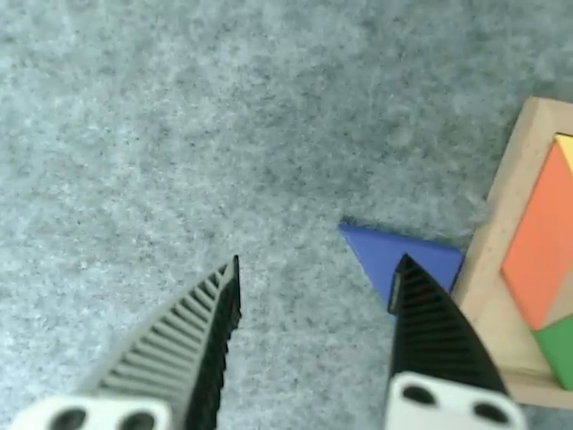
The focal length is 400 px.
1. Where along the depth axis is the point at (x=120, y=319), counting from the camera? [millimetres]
Somewhere near 163 mm.
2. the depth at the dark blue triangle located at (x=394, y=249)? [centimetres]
Roughly 14.9 cm from the viewpoint.
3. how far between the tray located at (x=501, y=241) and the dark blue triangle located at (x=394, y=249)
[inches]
That's roughly 1.5 in.
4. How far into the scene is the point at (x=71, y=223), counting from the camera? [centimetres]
Estimated at 14.8 cm.
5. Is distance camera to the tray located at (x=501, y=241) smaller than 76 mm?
No.
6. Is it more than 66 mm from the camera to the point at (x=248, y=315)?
Yes.
